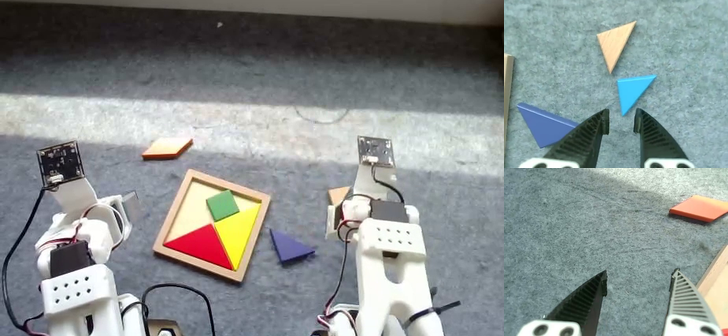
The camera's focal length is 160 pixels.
Question: How far into the scene is the light blue triangle at (631, 91), counting from the camera? Roughly is fine.
Answer: Depth: 0.14 meters.

Question: What depth would a depth sensor at the camera report for the dark blue triangle at (542, 122)? Roughly is fine.
Answer: Estimated at 0.14 meters.

Question: the camera and the wood-coloured triangle at (614, 42) more than 0.06 meters apart? (yes/no)
Answer: Yes

Question: Point (579, 60) and the wood-coloured triangle at (614, 42): distance? Roughly is fine.
Answer: 0.04 meters or so.

Question: Depth of point (645, 92) from the viewer? Roughly is fine.
Answer: Estimated at 0.15 meters.

Question: How far into the scene is point (599, 72), counting from the camera? Roughly is fine.
Answer: Point (599, 72) sits about 0.14 meters away.

Question: What is the Euclidean distance between the light blue triangle at (631, 91) and the dark blue triangle at (542, 122)? Roughly is fine.
Answer: Looks like 0.09 meters.

